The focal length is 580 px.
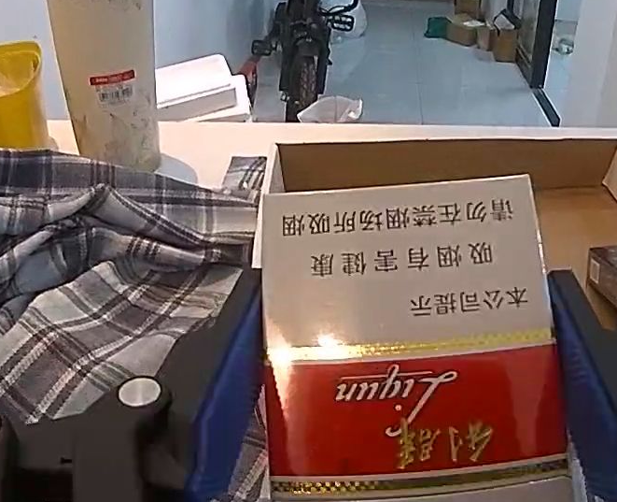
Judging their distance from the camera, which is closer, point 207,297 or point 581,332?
point 581,332

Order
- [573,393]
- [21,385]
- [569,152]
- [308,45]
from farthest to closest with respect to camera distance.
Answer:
[308,45] > [569,152] > [21,385] > [573,393]

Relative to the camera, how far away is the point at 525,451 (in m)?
0.10

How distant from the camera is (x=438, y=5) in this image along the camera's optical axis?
3599 mm

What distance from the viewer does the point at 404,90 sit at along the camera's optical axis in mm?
2471

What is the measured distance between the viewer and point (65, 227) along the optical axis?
0.32 metres

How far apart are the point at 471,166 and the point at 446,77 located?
240.5 centimetres

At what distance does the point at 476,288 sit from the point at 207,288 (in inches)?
9.51

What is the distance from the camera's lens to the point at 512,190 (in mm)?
108

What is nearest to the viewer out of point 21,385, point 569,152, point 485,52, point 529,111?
point 21,385

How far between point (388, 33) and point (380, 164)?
3020 millimetres

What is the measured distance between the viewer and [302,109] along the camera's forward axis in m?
1.85

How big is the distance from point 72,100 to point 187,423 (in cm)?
36.1

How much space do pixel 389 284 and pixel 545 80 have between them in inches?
106.26

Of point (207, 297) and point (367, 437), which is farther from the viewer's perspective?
point (207, 297)

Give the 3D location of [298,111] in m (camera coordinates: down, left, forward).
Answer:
(-0.459, 0.038, 1.875)

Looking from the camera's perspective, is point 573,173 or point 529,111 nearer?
point 573,173

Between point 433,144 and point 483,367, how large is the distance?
10.78 inches

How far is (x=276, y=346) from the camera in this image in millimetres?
107

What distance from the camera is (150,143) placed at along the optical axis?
0.42 m

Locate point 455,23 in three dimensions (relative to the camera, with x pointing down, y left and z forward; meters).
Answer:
(-1.248, -0.805, 2.924)

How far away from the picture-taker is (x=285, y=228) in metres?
0.11

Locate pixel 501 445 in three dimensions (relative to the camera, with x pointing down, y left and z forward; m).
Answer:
(0.036, -0.033, 0.096)
